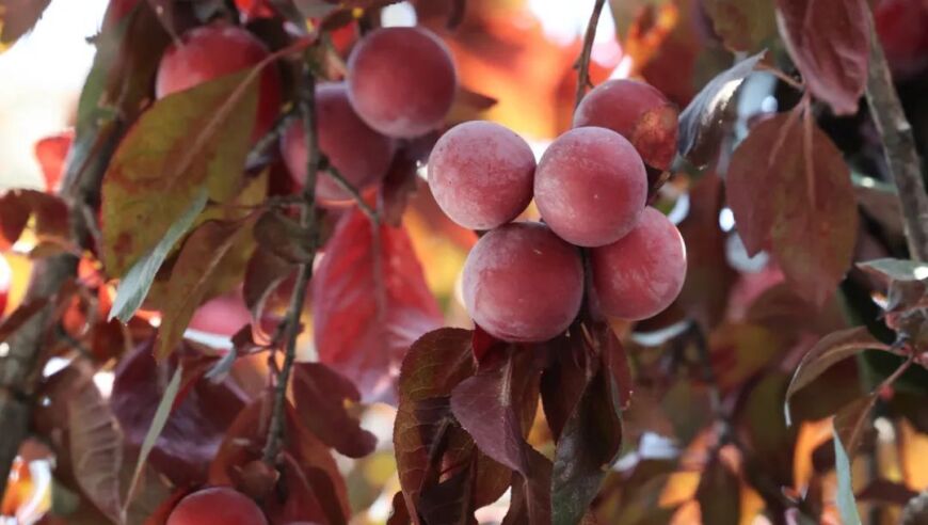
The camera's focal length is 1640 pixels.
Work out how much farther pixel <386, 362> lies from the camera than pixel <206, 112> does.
About 7.4 cm
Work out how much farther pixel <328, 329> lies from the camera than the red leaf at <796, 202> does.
About 8.4 cm
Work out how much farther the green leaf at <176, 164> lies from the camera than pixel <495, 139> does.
About 8.7 cm
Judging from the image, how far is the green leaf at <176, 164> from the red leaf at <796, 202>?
About 17.0 cm
